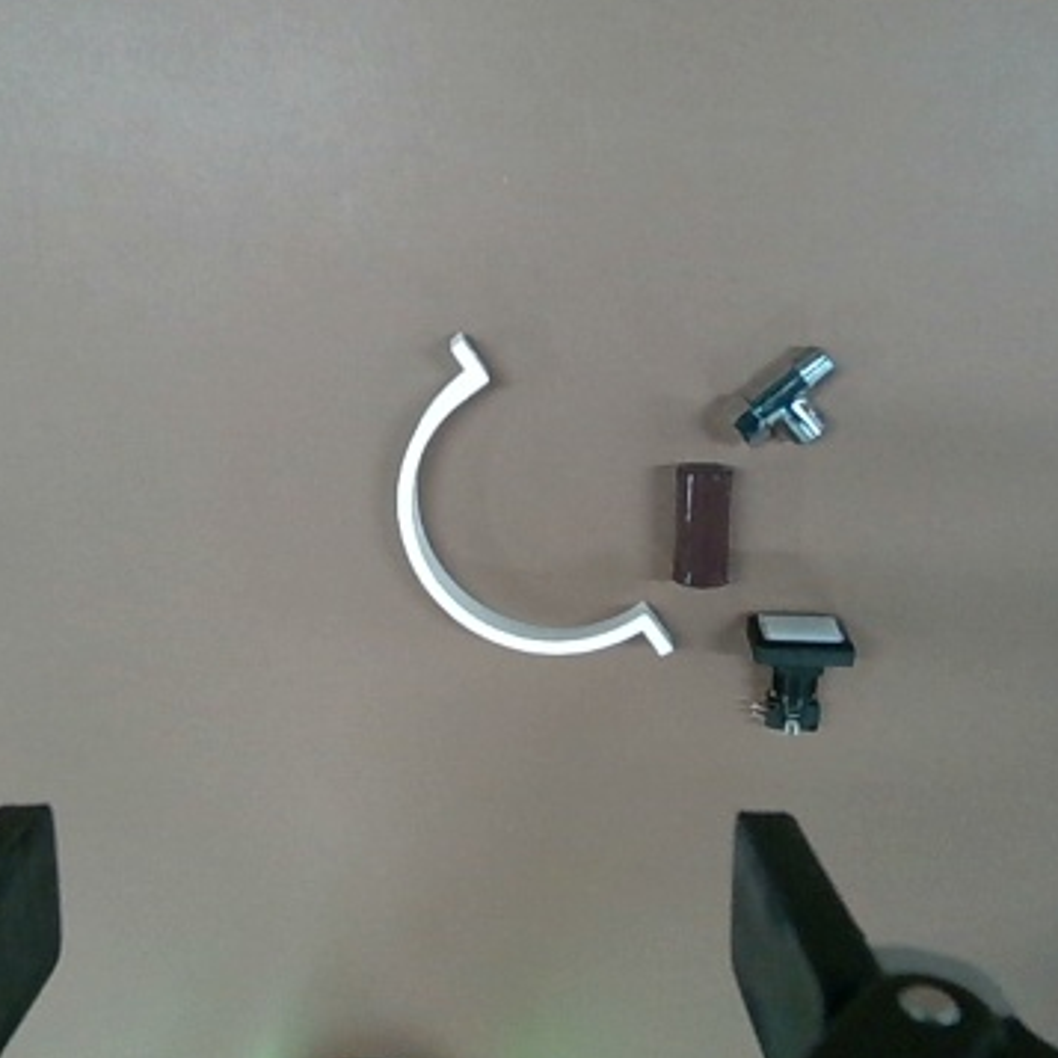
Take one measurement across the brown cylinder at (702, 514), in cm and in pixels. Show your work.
Real span ~ 6.4 cm
Edge pixels: (700, 588), (704, 463)
Span in the image = sqrt((704 - 700)**2 + (588 - 463)**2) = 125 px
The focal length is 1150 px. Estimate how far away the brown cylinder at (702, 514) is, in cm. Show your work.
Depth = focal length * real span / span in the image = 1150 * 6.4 / 125 = 58.9 cm
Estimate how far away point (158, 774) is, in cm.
66.6
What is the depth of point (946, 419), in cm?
59.2
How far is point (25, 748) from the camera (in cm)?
66.9
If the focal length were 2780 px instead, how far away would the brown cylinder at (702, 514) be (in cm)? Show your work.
Depth = focal length * real span / span in the image = 2780 * 6.4 / 125 = 142.3 cm
